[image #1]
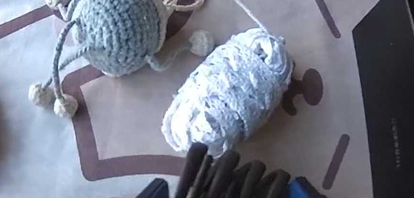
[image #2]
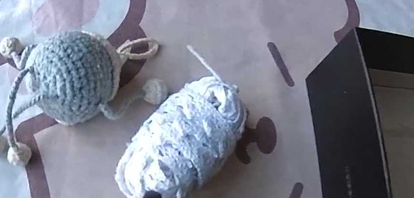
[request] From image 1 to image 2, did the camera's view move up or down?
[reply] Up
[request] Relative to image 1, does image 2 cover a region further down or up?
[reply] Up
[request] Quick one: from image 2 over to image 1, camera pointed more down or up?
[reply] Down
